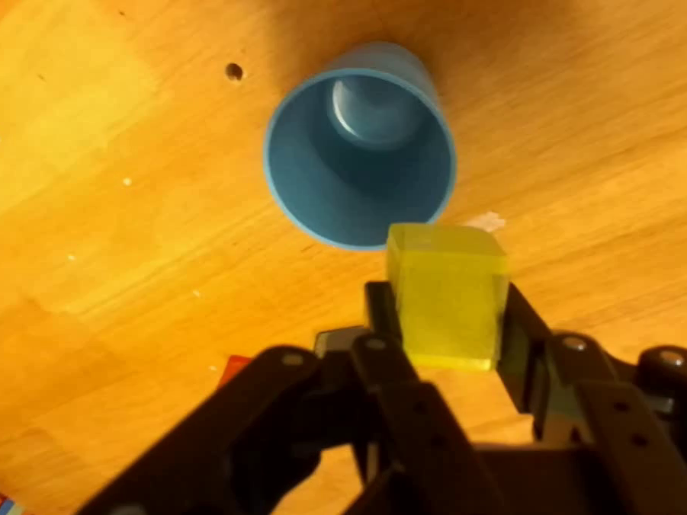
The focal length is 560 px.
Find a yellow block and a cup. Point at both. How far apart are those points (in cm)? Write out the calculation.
Yellow block: pixel (448, 305), depth ≈ 15.1 cm
Cup: pixel (353, 191), depth ≈ 27.3 cm
Difference across the image ≈ 5.5 cm
Depth difference = 27.3 - 15.1 = 12.2 cm
Distance = √(difference across the image² + depth difference²) = √(5.5² + 12.2²) = 13.4 cm
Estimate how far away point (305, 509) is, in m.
0.548
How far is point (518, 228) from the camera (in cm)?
32.0
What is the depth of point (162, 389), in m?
0.454
